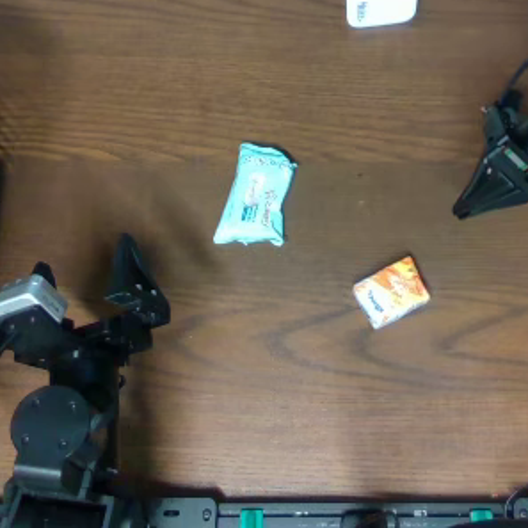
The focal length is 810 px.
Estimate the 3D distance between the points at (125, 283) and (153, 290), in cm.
4.8
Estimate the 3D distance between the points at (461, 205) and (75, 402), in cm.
41.8
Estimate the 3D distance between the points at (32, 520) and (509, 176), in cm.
50.4
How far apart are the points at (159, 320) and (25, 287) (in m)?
0.13
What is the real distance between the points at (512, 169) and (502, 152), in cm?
2.2
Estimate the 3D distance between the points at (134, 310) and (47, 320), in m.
0.07
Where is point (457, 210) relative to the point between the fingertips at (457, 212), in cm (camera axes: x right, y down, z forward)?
-0.1, -0.2, -0.9
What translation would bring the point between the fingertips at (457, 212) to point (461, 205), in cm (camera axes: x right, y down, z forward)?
0.2, -0.7, -1.0
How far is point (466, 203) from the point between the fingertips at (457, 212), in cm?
2.2
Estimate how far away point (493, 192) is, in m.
0.79
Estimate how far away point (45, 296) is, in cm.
75.8
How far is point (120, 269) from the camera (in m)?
0.69
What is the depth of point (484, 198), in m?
0.80
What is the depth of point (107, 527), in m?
0.63
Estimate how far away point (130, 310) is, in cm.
69.0
